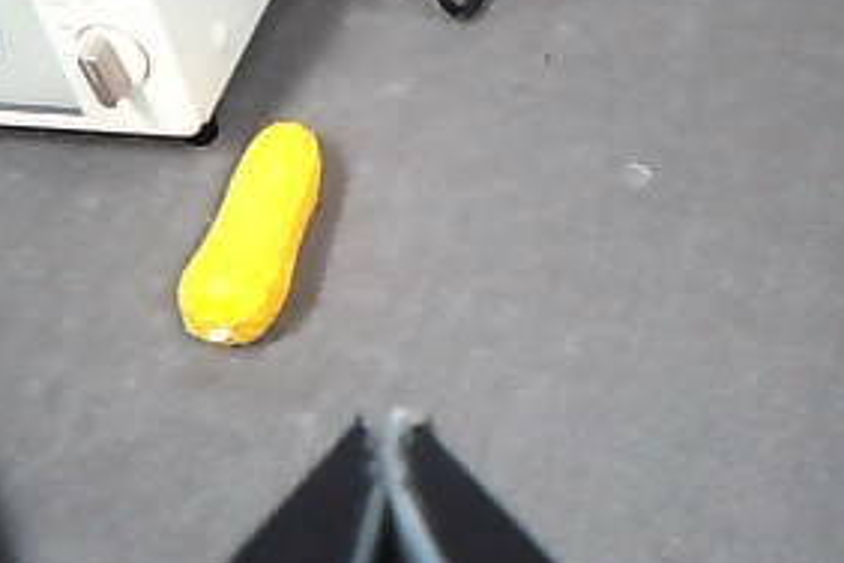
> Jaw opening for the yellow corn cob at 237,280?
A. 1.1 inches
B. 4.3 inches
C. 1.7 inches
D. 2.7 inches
C. 1.7 inches
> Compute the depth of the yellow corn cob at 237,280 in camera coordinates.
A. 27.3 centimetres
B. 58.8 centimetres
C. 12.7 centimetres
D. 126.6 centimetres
B. 58.8 centimetres
